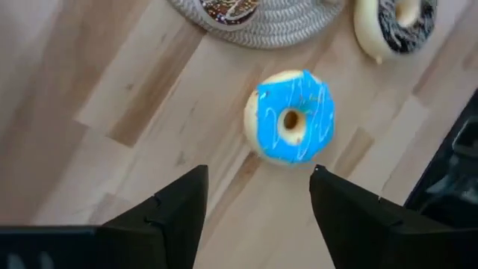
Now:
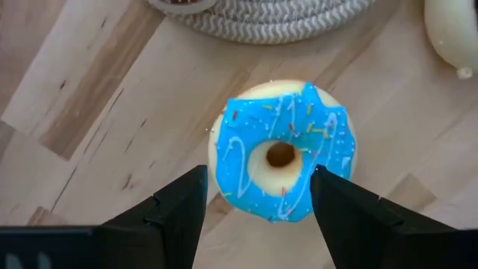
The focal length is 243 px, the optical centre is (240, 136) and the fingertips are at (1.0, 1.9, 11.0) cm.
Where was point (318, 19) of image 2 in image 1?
[302, 32]
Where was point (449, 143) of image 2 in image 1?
[377, 104]
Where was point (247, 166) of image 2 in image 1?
[277, 126]
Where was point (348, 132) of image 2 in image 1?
[331, 98]
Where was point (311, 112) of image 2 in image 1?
[311, 86]
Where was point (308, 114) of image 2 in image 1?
[310, 87]
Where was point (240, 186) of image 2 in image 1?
[274, 140]
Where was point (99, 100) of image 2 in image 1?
[158, 97]
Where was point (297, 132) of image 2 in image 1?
[304, 100]
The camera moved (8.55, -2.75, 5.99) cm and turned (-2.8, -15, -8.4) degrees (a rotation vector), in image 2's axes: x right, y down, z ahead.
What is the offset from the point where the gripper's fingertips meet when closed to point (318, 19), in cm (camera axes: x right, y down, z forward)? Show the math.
Same point in image 1: (302, 32)
Lens distortion: small
Without the rotation = (302, 32) rotated by (2.8, 15, 8.4) degrees = (397, 21)
Shift in x = 397 - 318 = 79 px
Pixels from centre = 397 - 240 = 157 px
Depth = (focal length * move right - pixels from centre * move ahead) / shift = (243 * 8.55 - 157 * 5.99) / 79 = (2077.65 - 940.43) / 79 = 1137.22 / 79 = 14.4 cm
Right of the camera = (x - centre x) * depth / focal length = (318 - 240) * 14.4 / 243 = 4.6 cm
Down from the camera = (y - centre y) * depth / focal length = (19 - 136) * 14.4 / 243 = -6.9 cm
Offset = (right, down, depth) - fingertips = (4.6, -6.9, 14.4) - (1.0, 1.9, 11.0) = (3.6, -8.8, 3.4) cm
If I closed now, would that point be between the fingertips? no
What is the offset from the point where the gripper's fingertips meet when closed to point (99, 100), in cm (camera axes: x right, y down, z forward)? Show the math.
Same point in image 1: (158, 97)
Lens distortion: small
Without the rotation = (158, 97) rotated by (2.8, 15, 8.4) degrees = (231, 80)
Shift in x = 231 - 99 = 132 px
Pixels from centre = 231 - 240 = -9 px
Depth = (focal length * move right - pixels from centre * move ahead) / shift = (243 * 8.55 - (-9) * 5.99) / 132 = (2077.65 - (-53.91)) / 132 = 2131.56 / 132 = 16.1 cm
Right of the camera ~ -9.5 cm
Down from the camera ~ -2.4 cm
Offset = (right, down, depth) - fingertips = (-9.5, -2.4, 16.1) - (1.0, 1.9, 11.0) = (-10.5, -4.3, 5.1) cm
If I closed now, would that point be between the fingertips? no
